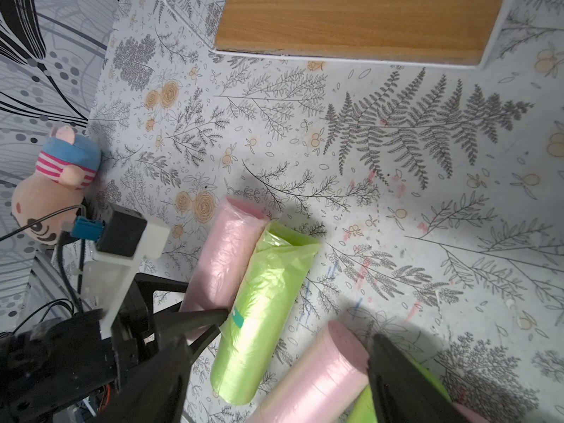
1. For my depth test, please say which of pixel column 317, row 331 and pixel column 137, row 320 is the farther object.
pixel column 317, row 331
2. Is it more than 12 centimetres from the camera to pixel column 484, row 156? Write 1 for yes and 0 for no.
1
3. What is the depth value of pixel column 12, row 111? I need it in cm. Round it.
around 42 centimetres
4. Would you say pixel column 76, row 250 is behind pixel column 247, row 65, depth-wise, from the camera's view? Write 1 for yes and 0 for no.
1
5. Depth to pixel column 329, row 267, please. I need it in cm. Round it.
around 23 centimetres
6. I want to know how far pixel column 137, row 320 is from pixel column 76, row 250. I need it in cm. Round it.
around 35 centimetres
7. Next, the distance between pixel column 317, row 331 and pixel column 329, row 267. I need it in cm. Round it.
around 6 centimetres
